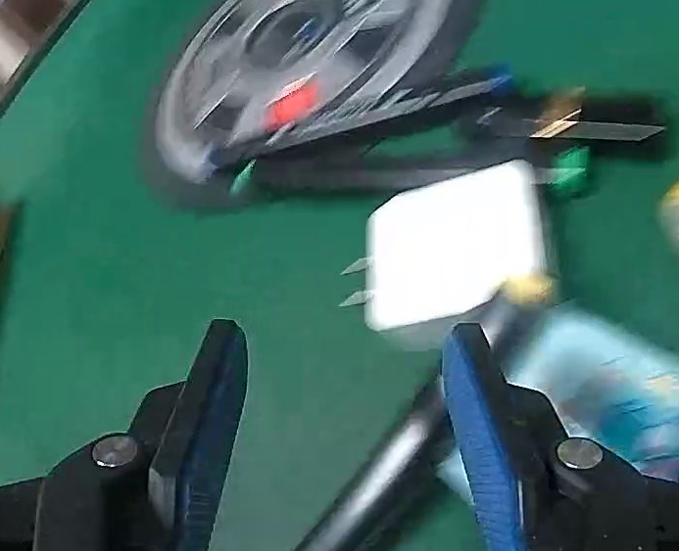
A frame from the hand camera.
> How much distance separates the camera from point (107, 310)?
29.6 cm
> How much distance separates the camera from point (15, 524)?
7.0 cm
> How much distance separates the camera from point (222, 250)?
27.1 cm
> How much distance separates the camera from point (345, 183)?
23.2 cm
> How much distance separates the camera from point (52, 134)?
45.0 cm
